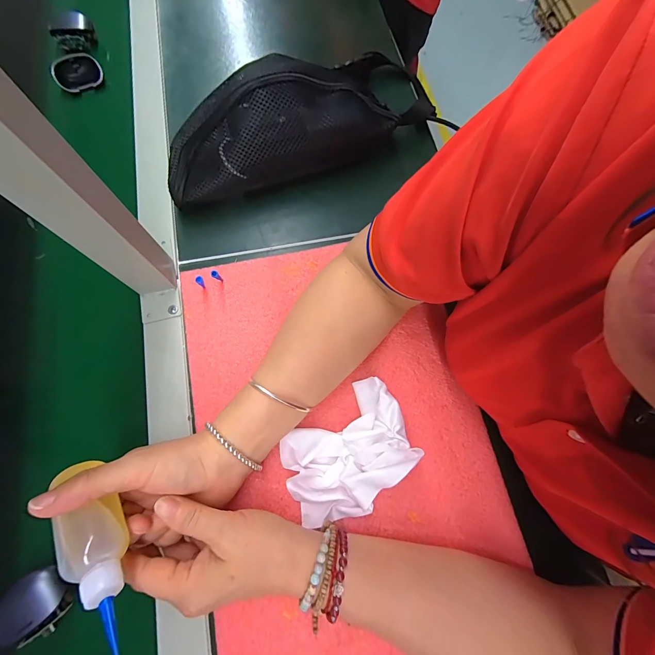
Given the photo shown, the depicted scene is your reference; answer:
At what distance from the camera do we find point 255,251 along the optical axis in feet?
1.171

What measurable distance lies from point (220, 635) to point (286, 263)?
13.16 inches

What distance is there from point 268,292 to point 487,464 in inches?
10.81

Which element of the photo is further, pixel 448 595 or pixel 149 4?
pixel 149 4

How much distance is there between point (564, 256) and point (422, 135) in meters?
0.353

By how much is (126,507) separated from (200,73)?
21.08 inches

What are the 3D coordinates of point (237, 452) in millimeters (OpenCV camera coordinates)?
(-69, 96, 238)

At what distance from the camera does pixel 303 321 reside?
0.266 m

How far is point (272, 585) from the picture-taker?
0.683ft

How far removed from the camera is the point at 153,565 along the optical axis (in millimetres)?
209

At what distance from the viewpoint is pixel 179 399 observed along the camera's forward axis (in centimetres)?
30.5

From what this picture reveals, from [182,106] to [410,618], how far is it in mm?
588

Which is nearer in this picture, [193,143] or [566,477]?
[566,477]

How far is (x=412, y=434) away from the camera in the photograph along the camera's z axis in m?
0.298

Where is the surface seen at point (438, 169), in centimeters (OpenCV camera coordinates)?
(7.1, -10.0, 19.7)

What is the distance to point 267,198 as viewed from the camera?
0.370 metres

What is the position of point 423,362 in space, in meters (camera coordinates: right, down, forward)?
(0.098, 0.036, 0.318)

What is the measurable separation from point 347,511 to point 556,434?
17.4 cm

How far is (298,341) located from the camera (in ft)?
0.854

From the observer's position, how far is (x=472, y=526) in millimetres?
274

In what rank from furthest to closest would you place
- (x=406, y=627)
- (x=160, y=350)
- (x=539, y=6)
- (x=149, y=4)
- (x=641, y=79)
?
(x=539, y=6) → (x=149, y=4) → (x=160, y=350) → (x=406, y=627) → (x=641, y=79)

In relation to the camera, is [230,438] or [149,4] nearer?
[230,438]

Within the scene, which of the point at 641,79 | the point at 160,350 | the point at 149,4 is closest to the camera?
the point at 641,79
